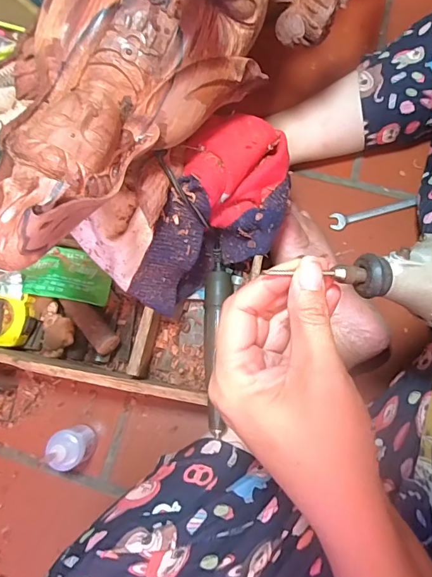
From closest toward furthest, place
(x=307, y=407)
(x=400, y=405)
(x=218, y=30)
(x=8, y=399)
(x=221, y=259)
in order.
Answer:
(x=307, y=407) < (x=218, y=30) < (x=400, y=405) < (x=221, y=259) < (x=8, y=399)

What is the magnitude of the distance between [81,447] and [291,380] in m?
0.315

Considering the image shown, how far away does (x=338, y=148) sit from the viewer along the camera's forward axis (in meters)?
0.497

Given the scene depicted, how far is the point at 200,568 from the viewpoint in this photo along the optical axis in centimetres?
32.1

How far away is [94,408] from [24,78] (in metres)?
0.343

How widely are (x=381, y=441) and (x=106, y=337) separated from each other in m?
0.259

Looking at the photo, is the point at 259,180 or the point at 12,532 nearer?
the point at 259,180

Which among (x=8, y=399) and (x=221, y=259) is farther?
(x=8, y=399)

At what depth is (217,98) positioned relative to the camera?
0.319 m

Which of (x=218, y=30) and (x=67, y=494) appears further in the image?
(x=67, y=494)

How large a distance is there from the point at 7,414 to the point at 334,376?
1.350 feet

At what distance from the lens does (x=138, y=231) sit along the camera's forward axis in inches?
13.60

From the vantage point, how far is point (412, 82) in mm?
451

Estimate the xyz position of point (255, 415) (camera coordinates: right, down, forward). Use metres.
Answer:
(0.018, 0.057, 0.208)

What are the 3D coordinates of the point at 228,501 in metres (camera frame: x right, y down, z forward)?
(0.009, 0.160, 0.353)

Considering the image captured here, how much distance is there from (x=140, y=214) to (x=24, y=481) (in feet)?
1.057

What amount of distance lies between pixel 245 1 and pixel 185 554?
0.390 m

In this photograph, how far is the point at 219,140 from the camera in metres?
0.358

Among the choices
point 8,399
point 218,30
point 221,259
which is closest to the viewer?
point 218,30

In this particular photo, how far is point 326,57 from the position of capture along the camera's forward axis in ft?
1.833

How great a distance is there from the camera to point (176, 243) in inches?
14.69

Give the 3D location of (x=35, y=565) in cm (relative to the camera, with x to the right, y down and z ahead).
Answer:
(-17.9, 26.9, 46.2)

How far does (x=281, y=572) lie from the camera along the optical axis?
1.043 ft
